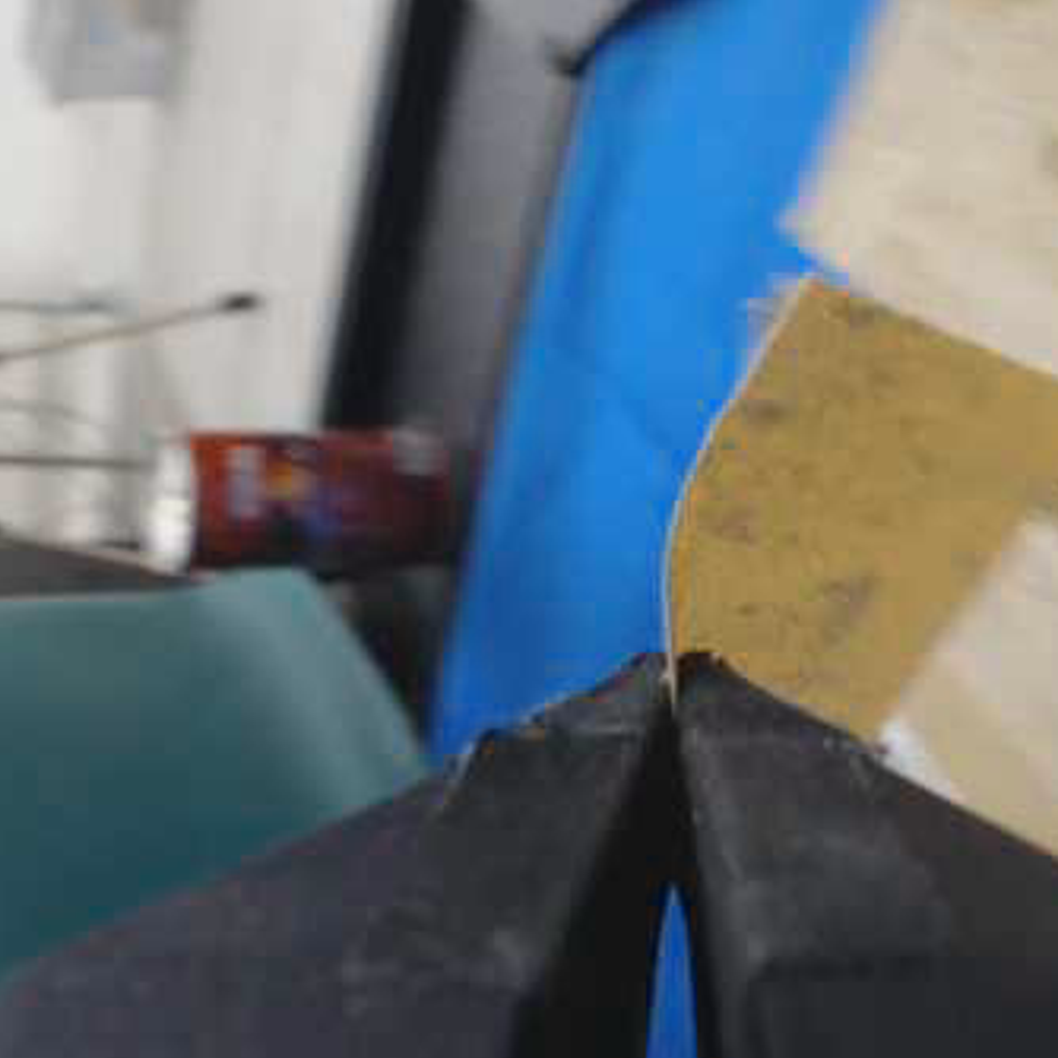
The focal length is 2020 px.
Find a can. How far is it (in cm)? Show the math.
Position in the image: (327, 502)
Edge pixels: (149, 505), (450, 500)
Size in pixels = √((450 − 149)² + (505 − 500)²) = 301 px
True size ≈ 12.9 cm
Distance = focal length × true size / size in pixels = 2020 × 12.9 / 301 = 86.6 cm
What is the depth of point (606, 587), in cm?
68.8
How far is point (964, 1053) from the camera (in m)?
0.071
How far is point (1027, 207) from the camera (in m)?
0.246
